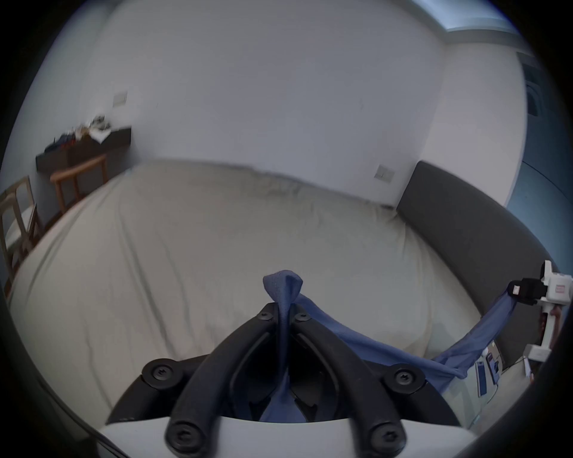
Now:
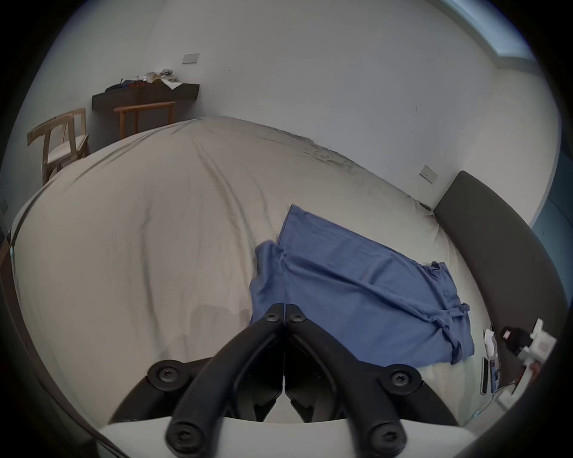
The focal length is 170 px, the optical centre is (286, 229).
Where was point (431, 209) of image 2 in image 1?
[394, 207]
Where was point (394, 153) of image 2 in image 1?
[343, 161]
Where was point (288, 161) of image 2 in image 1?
[218, 213]
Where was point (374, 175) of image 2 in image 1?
[326, 189]
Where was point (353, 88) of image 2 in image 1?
[288, 99]
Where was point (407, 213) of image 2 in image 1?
[366, 230]
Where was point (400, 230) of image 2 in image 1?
[357, 264]
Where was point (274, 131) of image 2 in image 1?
[210, 166]
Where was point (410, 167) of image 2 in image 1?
[364, 171]
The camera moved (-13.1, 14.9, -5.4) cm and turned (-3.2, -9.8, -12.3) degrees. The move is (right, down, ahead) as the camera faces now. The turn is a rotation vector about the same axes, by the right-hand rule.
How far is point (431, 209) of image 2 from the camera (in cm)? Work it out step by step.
In image 1: (394, 207)
Lens distortion: too large to triangulate
Estimated depth ≈ 116.4 cm
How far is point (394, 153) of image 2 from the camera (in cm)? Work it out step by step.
In image 1: (343, 161)
Lens distortion: too large to triangulate
Estimated depth ≈ 102.4 cm
